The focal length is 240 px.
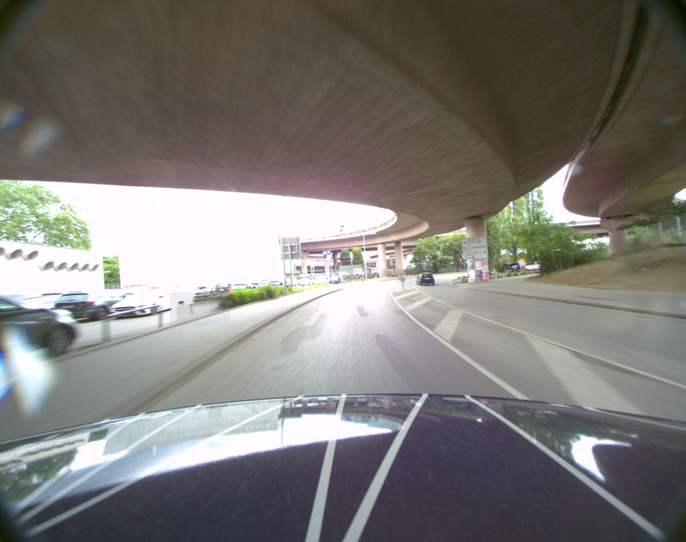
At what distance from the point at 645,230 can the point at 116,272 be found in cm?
10525

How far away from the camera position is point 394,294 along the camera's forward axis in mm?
17385

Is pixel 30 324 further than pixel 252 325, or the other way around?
pixel 252 325

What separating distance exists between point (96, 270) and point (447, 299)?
44.1 meters

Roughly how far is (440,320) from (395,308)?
299cm

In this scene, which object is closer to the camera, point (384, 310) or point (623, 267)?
point (384, 310)

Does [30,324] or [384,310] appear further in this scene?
[384,310]

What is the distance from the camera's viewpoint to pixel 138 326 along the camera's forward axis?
10575 millimetres

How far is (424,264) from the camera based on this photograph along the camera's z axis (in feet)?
219

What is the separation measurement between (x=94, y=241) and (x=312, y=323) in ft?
178

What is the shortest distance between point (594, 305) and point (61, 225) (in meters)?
61.7

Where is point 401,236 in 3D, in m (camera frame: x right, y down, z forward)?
(12.04, -7.83, 50.93)

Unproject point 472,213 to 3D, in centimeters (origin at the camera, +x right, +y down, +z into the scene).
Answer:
(1326, -617, 2490)

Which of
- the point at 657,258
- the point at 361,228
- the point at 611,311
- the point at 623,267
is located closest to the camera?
the point at 611,311

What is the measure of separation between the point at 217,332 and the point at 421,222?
37.4 meters

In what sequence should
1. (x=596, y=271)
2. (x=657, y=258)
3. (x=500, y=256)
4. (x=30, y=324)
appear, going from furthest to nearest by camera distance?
1. (x=500, y=256)
2. (x=596, y=271)
3. (x=657, y=258)
4. (x=30, y=324)

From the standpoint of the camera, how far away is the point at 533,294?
44.4 ft

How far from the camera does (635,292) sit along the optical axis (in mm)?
11480

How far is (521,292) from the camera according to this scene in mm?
14869

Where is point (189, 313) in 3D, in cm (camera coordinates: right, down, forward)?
(-908, 234, 1408)

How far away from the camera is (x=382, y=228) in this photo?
50134 mm

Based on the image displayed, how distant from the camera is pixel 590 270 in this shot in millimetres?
18842

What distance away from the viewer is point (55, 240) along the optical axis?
42146 mm
